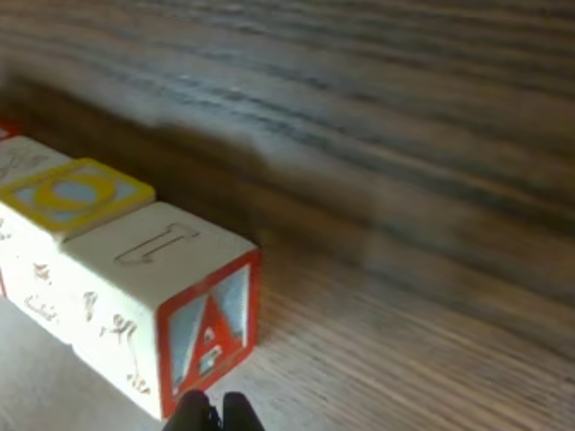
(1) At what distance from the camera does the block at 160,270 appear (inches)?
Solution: 4.3 in.
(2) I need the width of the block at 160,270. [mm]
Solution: 45 mm.
